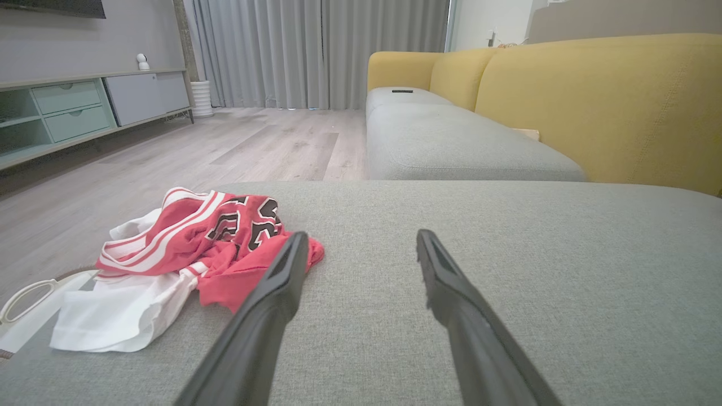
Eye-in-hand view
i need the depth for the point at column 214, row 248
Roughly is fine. Approximately 267mm
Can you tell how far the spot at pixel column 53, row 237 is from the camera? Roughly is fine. Approximately 978mm
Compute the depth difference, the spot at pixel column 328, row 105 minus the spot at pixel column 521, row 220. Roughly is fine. Approximately 3375mm
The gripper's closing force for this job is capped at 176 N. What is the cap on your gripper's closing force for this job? My closing force is capped at 176 N.
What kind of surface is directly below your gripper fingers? It is a grey fabric-covered seat surface.
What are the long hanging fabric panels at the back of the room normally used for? They are curtains, normally used to block light and give privacy.
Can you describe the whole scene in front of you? I see a living room with a grey and yellow sofa, and a crumpled red and white garment lies on the grey fabric near my gripper. A low cabinet with green drawers stands along the left wall. Grey curtains hang at the far end of the room.
